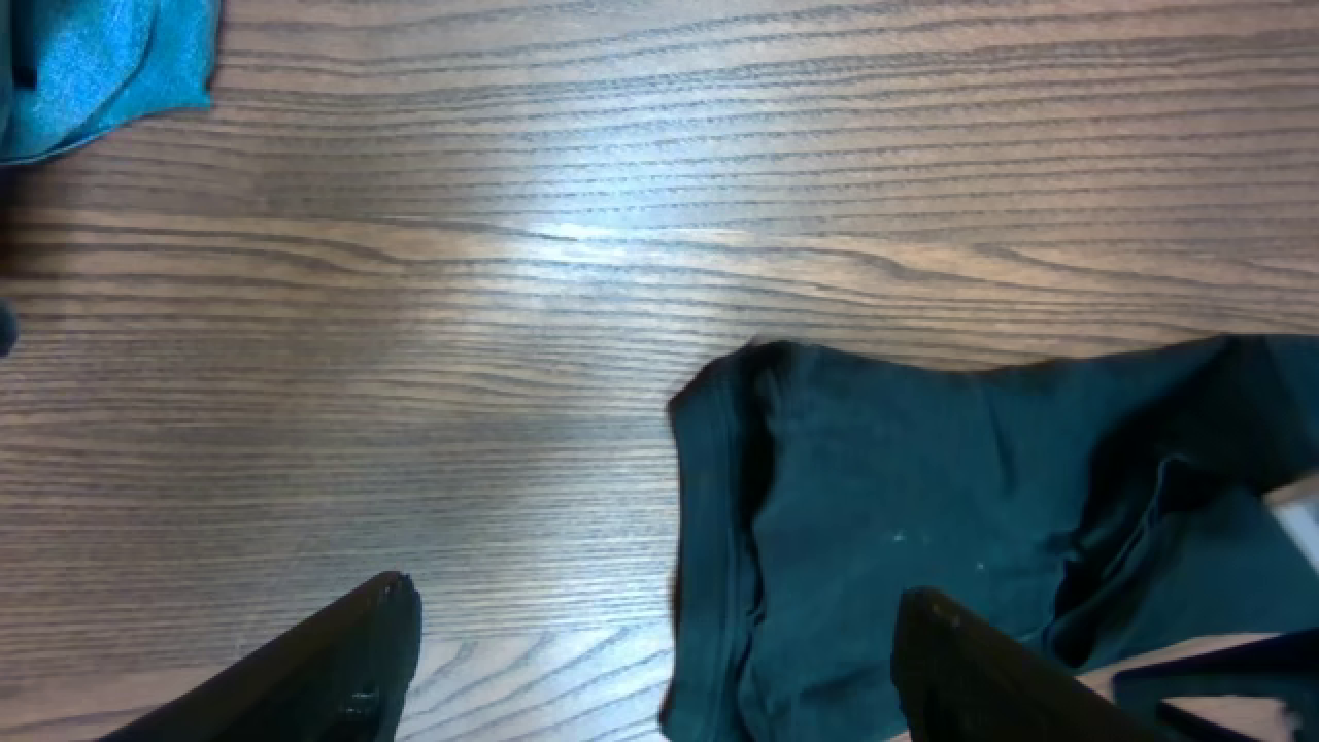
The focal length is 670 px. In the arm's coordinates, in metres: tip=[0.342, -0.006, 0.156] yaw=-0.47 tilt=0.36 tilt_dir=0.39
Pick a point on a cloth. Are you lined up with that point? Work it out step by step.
Cloth: at (1041, 487)
Spot straight below the gripper: (554, 383)
Error right in the image ≈ 0.211 m
Error up in the image ≈ -0.051 m
Image right, in the arm's axes = (cos(yaw), sin(yaw)) = (cos(-0.47), sin(-0.47)) = (0.892, -0.453)
Image up, in the arm's axes = (-sin(yaw), cos(yaw)) = (0.453, 0.892)
Move = error right * image right + error up * image up = 0.211 * (0.892, -0.453) + (-0.051) * (0.453, 0.892) = (0.165, -0.141) m
Target = tip + move = (0.342, -0.006) + (0.165, -0.141) = (0.507, -0.147) m
Distance to move = sqrt(0.165^2 + (-0.141)^2) = 0.217 m
Lined up (within 0.02 m)? 0.217 >= 0.02, so no
